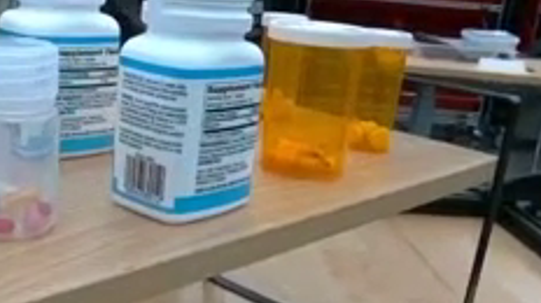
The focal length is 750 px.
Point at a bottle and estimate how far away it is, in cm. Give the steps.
Location: (190, 66)
Edges: (121, 97), (258, 107)
Size in pixels = √((258 - 121)² + (107 - 97)²) = 137 px
Physical size ≈ 4.9 cm
Distance = focal length · physical size / size in pixels = 750 · 4.9 / 137 = 26.8 cm
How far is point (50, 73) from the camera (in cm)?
22.1
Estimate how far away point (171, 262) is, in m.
0.235
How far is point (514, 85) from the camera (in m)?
2.491
